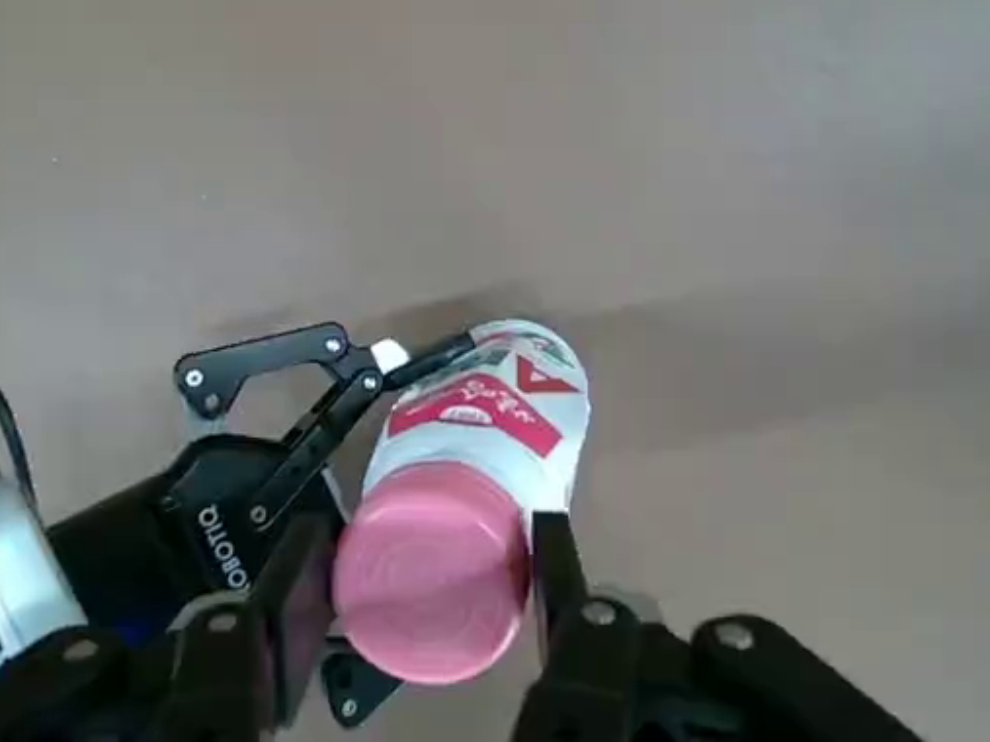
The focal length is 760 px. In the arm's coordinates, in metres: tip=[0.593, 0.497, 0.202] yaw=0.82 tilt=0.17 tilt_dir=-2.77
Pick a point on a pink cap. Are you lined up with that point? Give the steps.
Pink cap: pixel (432, 573)
Going straight down, the gripper lands at: (435, 541)
Gap right in the image ≈ 0.003 m
Gap up in the image ≈ 0.000 m
Image right, in the arm's axes = (cos(yaw), sin(yaw)) = (cos(0.82), sin(0.82)) = (0.682, 0.731)
Image up, in the arm's axes = (-sin(yaw), cos(yaw)) = (-0.731, 0.682)
Move = gap right · image right + gap up · image up = 0.003 · (0.682, 0.731) + 0.000 · (-0.731, 0.682) = (0.002, 0.002) m
Goal = tip + move = (0.593, 0.497) + (0.002, 0.002) = (0.595, 0.499) m
Distance to move = √(0.002² + 0.002²) = 0.003 m
Lined up (within 0.02 m)? 0.003 < 0.02, so yes
